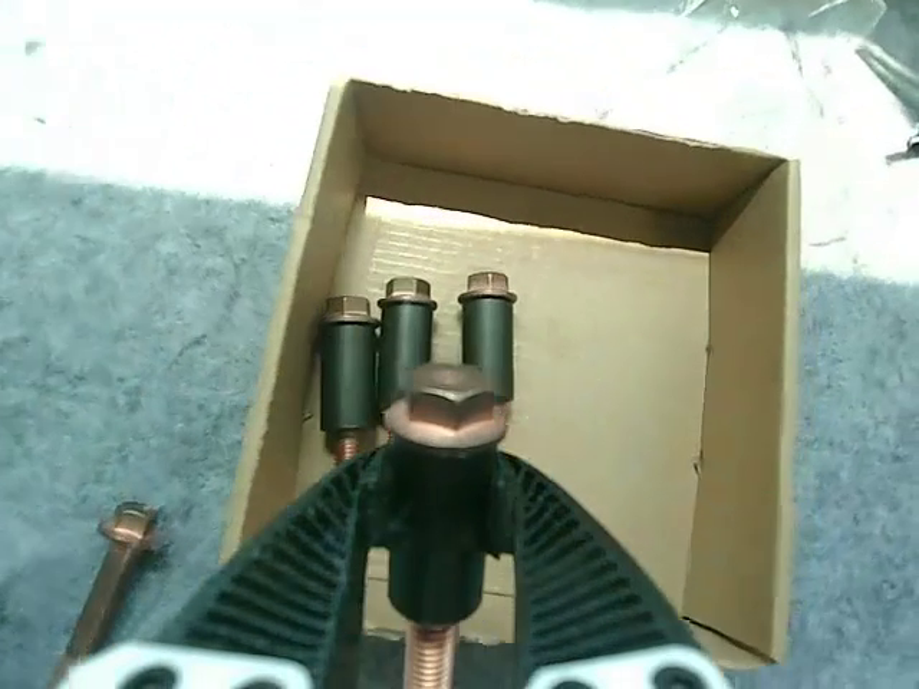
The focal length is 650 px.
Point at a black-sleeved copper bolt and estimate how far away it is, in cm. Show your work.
Position in the image: (349, 326)
Edges: (320, 379), (374, 380)
Apparent size = sqrt((374 - 320)^2 + (380 - 379)^2) = 54 px
Real size ≈ 1.8 cm
Depth = focal length * real size / apparent size = 650 * 1.8 / 54 = 21.7 cm
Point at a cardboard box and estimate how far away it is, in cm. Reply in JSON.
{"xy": [646, 247], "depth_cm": 24.9}
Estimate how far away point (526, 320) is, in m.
0.24
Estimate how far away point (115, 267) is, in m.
0.23
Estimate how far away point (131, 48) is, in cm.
24.4
